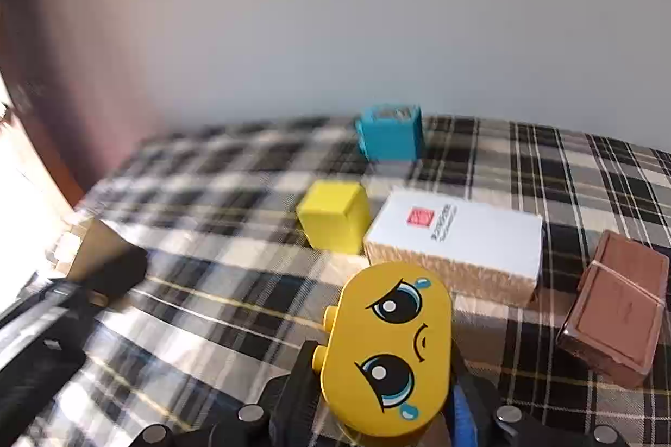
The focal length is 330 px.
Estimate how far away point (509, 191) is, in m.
0.200
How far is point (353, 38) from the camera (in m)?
0.272
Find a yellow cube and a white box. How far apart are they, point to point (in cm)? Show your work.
Yellow cube: at (333, 221), depth: about 17.2 cm
White box: at (458, 243), depth: about 14.3 cm
Gap in the image plane: about 6.0 cm
Depth gap = 17.2 - 14.3 = 2.9 cm
Distance = sqrt(gap in the image plane^2 + depth gap^2) = sqrt(6.0^2 + 2.9^2) = 6.7 cm
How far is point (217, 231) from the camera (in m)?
0.214
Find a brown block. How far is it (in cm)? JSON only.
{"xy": [615, 312], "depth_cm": 11.4}
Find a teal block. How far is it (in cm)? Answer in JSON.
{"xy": [389, 131], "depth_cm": 23.3}
